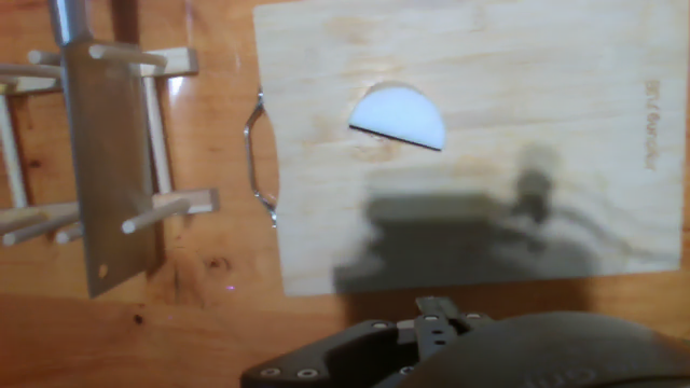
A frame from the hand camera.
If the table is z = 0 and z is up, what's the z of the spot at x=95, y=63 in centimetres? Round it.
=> 7 cm.
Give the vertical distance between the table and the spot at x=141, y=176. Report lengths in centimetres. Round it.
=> 3 cm.
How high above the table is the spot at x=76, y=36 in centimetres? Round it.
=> 9 cm.
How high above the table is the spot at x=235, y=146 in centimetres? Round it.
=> 0 cm.
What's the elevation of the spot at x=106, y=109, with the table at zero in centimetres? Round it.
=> 6 cm.
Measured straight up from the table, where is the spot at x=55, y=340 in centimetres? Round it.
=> 0 cm.
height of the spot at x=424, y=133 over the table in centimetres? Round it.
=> 4 cm.
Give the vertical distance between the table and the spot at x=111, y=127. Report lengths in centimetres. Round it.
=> 6 cm.
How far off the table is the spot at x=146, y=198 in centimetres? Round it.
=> 3 cm.
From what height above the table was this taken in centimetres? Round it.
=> 41 cm.
